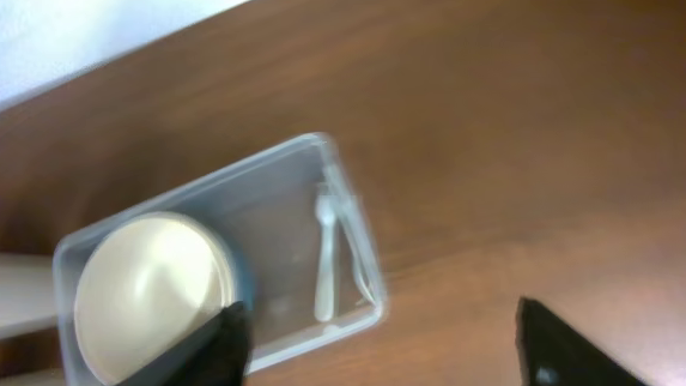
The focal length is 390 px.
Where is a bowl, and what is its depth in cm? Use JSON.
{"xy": [157, 282], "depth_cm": 44.6}
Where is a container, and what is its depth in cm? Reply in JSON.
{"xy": [250, 200], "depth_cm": 47.3}
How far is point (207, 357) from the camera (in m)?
0.072
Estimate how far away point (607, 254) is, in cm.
38.6
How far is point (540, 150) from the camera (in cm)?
42.1
